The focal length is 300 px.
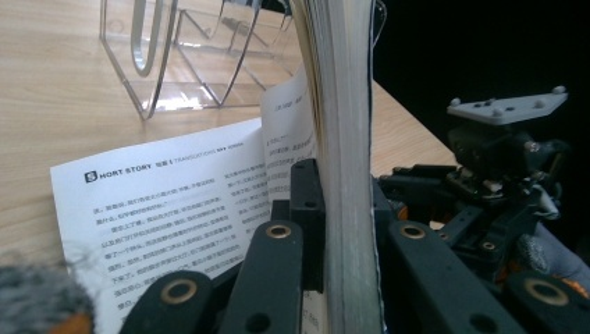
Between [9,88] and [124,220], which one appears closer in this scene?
[124,220]

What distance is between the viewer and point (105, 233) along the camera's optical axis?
169 millimetres

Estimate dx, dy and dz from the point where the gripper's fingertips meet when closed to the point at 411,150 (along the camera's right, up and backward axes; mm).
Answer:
(174, 34, -365)

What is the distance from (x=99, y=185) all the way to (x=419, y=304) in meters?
0.188

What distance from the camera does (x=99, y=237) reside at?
168 millimetres

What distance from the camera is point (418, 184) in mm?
236

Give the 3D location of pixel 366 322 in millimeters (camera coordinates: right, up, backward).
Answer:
(16, -35, -68)

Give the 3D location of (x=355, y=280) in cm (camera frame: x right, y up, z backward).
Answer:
(1.4, -2.6, -7.0)

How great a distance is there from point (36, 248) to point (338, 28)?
7.31 inches

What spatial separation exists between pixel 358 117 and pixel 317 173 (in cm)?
2.6

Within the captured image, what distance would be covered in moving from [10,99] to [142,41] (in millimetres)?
102

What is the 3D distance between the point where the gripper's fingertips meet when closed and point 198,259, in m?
0.106

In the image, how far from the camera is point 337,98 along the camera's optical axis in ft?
0.256

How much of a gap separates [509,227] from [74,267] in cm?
24.2

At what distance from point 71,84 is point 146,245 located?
0.162m

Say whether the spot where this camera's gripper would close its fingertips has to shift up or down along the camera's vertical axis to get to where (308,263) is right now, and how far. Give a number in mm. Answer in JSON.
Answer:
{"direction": "down", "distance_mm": 18}

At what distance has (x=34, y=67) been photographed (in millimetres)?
236

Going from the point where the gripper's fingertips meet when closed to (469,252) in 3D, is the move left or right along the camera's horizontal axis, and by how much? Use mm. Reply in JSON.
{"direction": "right", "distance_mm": 89}

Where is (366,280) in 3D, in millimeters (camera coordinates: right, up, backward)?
(16, -26, -69)

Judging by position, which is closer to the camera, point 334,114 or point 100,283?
point 334,114

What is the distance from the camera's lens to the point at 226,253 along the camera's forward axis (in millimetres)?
186

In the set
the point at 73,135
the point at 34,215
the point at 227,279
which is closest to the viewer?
the point at 227,279

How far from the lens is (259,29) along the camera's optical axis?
51.6 centimetres

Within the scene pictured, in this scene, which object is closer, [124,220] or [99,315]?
[99,315]

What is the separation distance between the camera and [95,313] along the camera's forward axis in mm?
142

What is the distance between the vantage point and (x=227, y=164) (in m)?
0.211

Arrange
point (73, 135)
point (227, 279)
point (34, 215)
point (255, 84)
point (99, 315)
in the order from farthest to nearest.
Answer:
point (255, 84), point (73, 135), point (34, 215), point (99, 315), point (227, 279)
